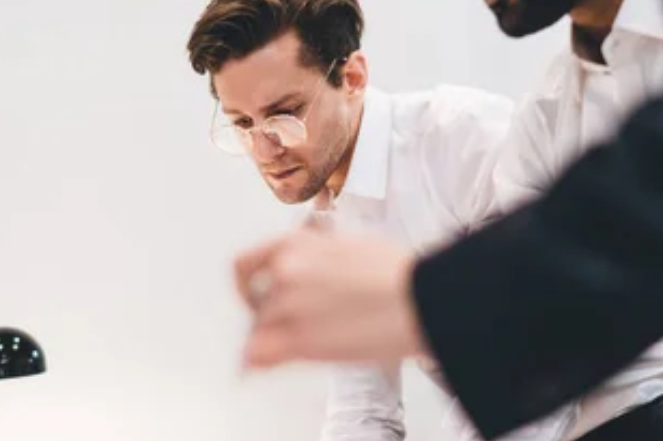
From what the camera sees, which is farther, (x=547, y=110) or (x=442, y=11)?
(x=442, y=11)

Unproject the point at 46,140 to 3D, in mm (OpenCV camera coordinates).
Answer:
(-644, -180, 3042)

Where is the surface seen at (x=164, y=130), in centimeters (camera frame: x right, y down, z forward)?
(-39, -21, 314)

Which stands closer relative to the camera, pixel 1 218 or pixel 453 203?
pixel 453 203

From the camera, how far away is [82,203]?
10.0 feet

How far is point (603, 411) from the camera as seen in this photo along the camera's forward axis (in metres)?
2.03

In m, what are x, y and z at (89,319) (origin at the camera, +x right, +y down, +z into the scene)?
(-0.55, 0.22, 3.02)

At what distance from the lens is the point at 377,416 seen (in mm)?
2389

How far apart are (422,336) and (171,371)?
245 centimetres

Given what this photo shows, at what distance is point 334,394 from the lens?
242 cm

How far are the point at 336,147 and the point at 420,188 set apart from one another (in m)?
0.18

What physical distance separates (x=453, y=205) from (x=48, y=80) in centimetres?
109

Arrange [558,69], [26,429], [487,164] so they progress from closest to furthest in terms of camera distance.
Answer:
[558,69]
[487,164]
[26,429]

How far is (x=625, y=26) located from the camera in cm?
164

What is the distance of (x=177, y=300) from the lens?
3101 millimetres

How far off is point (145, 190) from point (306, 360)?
2.41m

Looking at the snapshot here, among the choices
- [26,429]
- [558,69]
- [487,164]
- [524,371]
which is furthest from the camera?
[26,429]

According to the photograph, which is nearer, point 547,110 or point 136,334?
point 547,110

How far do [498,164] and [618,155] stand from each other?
133 cm

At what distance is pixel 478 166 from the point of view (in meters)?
2.47

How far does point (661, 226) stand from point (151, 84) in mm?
2588

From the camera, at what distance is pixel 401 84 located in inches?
132

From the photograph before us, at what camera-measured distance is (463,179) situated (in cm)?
248
